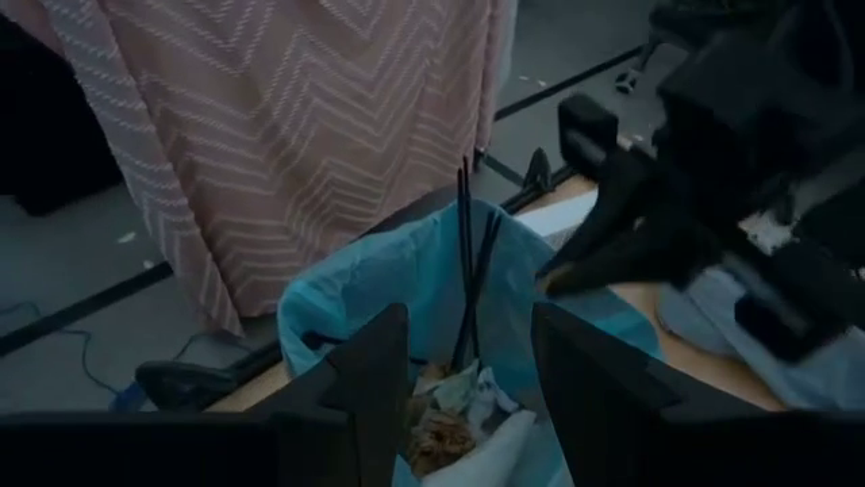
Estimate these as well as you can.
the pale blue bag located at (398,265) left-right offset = Left 3.9 centimetres.
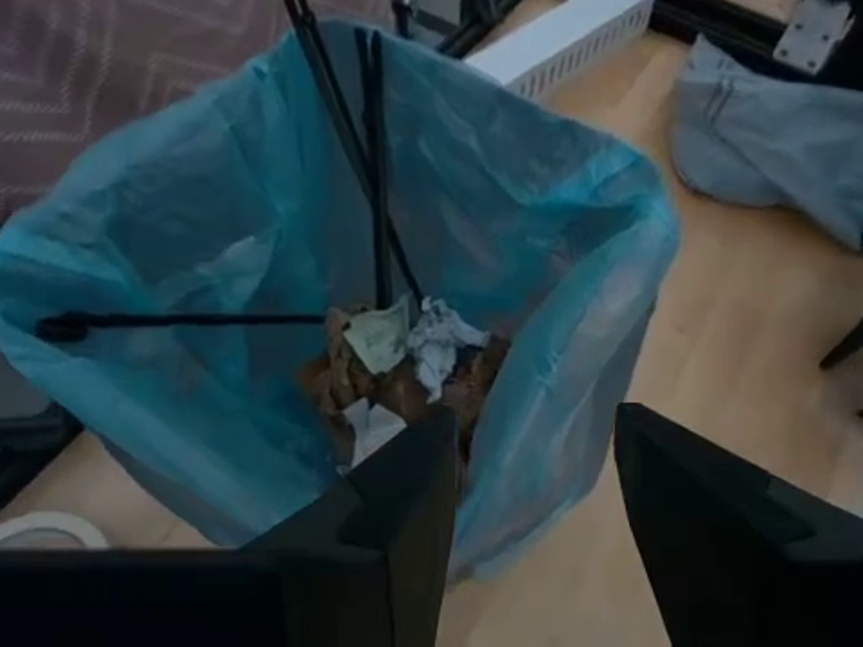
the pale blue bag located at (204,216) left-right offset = Left 13.4 centimetres.
